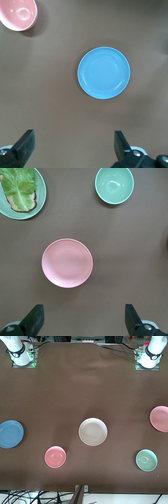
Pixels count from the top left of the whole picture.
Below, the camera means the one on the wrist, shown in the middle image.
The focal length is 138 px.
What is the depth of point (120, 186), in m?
0.50
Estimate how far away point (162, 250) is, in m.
0.58
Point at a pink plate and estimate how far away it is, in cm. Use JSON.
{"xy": [67, 262], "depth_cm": 56.2}
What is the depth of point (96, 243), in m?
0.56
